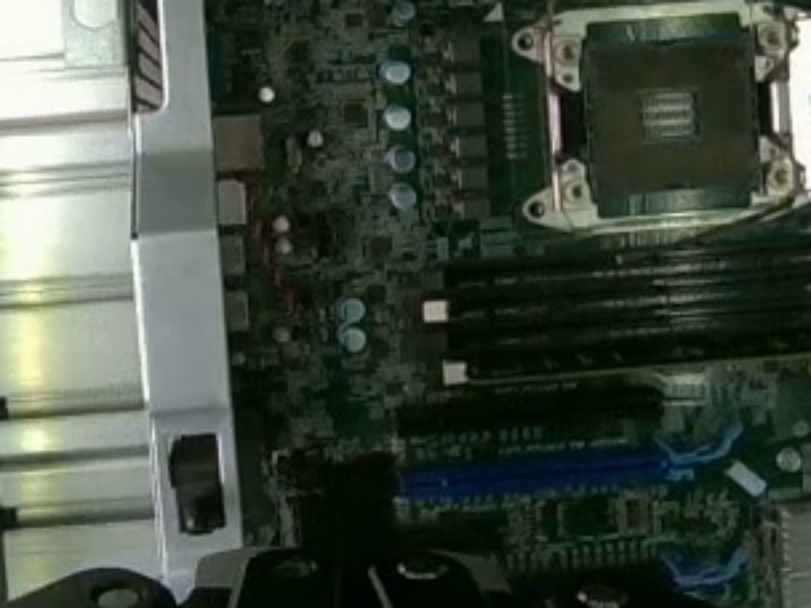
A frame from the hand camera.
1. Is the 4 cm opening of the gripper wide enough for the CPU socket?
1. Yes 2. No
2
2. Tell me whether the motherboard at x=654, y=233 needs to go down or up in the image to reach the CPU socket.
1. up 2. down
1
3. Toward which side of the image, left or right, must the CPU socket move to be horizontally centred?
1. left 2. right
1
